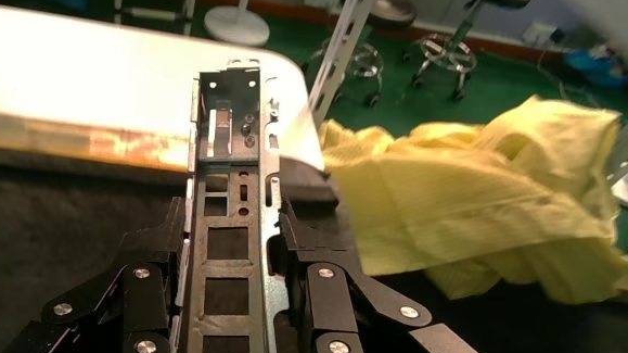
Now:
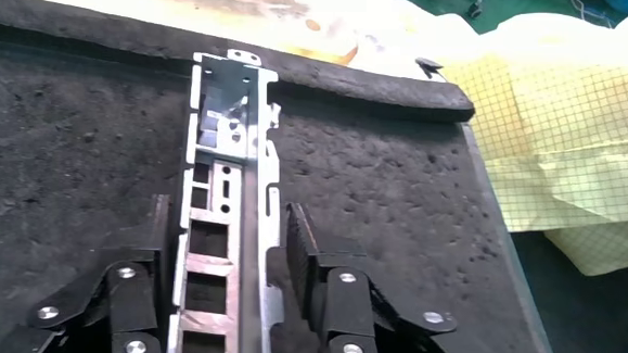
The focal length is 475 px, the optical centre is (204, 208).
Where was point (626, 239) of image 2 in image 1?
[462, 273]
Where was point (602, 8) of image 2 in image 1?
[581, 83]
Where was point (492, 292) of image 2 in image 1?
hidden
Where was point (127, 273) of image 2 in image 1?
[142, 273]
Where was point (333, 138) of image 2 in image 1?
hidden
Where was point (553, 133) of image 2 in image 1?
[411, 208]
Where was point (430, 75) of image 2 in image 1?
[324, 179]
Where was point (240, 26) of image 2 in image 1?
hidden
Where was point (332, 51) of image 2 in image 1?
hidden
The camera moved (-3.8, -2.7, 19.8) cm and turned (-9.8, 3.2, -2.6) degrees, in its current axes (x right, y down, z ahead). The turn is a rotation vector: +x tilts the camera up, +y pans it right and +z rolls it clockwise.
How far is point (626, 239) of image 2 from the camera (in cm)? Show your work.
In image 1: (462, 273)
Lens distortion: small
With the camera's turn undone = (462, 273) rotated by (9.8, -3.2, 2.6) degrees = (425, 201)
Disparity in x = 425 − 626 = -201 px
Pixels from centre = 425 − 204 = 221 px
Depth = (focal length × move right − pixels from centre × move ahead) / disparity = (475 × (-3.8) − 221 × 19.8) / (-201) = (-1805 − 4375.8) / (-201) = -6180.8 / (-201) = 30.8 cm
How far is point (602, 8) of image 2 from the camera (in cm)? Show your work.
In image 1: (581, 83)
Lens distortion: small
With the camera's turn undone = (581, 83) rotated by (9.8, -3.2, 2.6) degrees = (567, 16)
Disparity in x = 567 − 602 = -35 px
Pixels from centre = 567 − 204 = 363 px
Depth = (focal length × move right − pixels from centre × move ahead) / disparity = (475 × (-3.8) − 363 × 19.8) / (-35) = (-1805 − 7187.4) / (-35) = -8992.4 / (-35) = 256.9 cm
